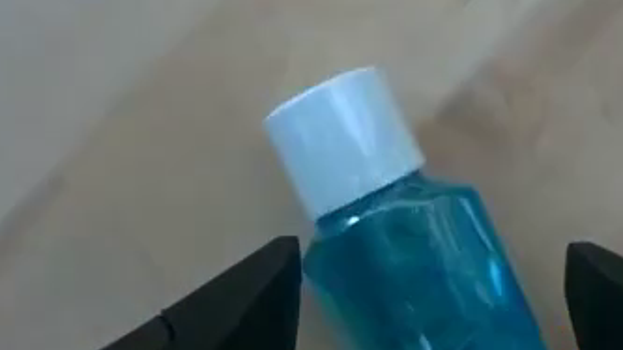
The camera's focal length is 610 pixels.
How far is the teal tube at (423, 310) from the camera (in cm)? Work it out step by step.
Real size: about 3.4 cm
Opposite edges: (346, 349), (511, 266)
Size in the image = sqrt((511 - 346)^2 + (349 - 266)^2) = 185 px
Distance = focal length * real size / size in the image = 610 * 3.4 / 185 = 11.2 cm
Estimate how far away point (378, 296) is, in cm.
10.3
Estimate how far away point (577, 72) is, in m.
0.12
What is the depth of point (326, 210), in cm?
10.6
